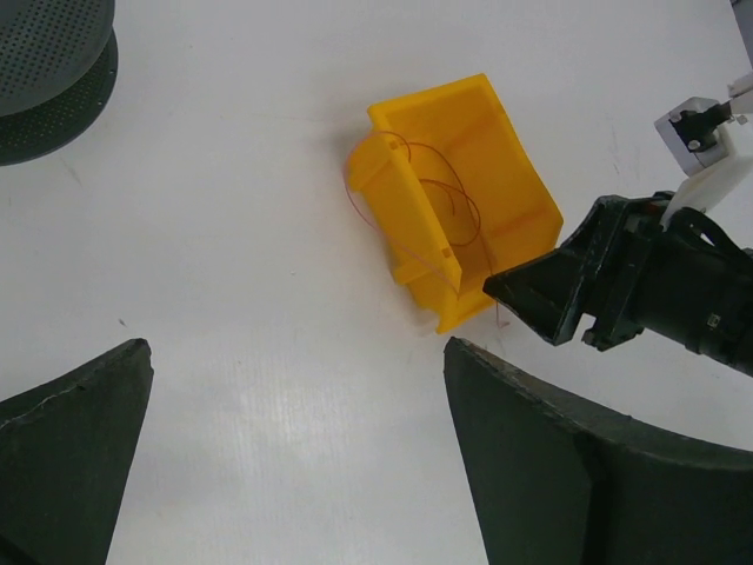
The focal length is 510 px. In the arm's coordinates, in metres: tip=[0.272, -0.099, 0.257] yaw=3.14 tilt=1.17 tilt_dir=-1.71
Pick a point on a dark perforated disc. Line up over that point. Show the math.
Dark perforated disc: pixel (6, 140)
Where the gripper would land: (201, 398)
Gap right in the picture ≈ -0.152 m
Gap up in the picture ≈ 0.179 m
Picture right, in the arm's axes = (cos(yaw), sin(yaw)) = (cos(3.14), sin(3.14)) = (-1.000, 0.002)
Picture up, in the arm's axes = (-sin(yaw), cos(yaw)) = (-0.002, -1.000)
Move = gap right × picture right + gap up × picture up = -0.152 × (-1.000, 0.002) + 0.179 × (-0.002, -1.000) = (0.152, -0.179) m
New position = tip + move = (0.272, -0.099) + (0.152, -0.179) = (0.424, -0.278) m
Length of the move = √(0.152² + (-0.179)²) = 0.235 m
Lined up to begin with (within 0.02 m)? 0.235 ≥ 0.02, so no
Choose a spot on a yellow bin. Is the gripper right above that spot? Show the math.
Yellow bin: pixel (450, 118)
Where the gripper would land: (201, 398)
Gap right in the picture ≈ 0.197 m
Gap up in the picture ≈ 0.244 m
Picture right, in the arm's axes = (cos(yaw), sin(yaw)) = (cos(3.14), sin(3.14)) = (-1.000, 0.002)
Picture up, in the arm's axes = (-sin(yaw), cos(yaw)) = (-0.002, -1.000)
Move = gap right × picture right + gap up × picture up = 0.197 × (-1.000, 0.002) + 0.244 × (-0.002, -1.000) = (-0.197, -0.244) m
New position = tip + move = (0.272, -0.099) + (-0.197, -0.244) = (0.075, -0.343) m
Length of the move = √((-0.197)² + (-0.244)²) = 0.314 m
Lined up (within 0.02 m)? 0.314 ≥ 0.02, so no
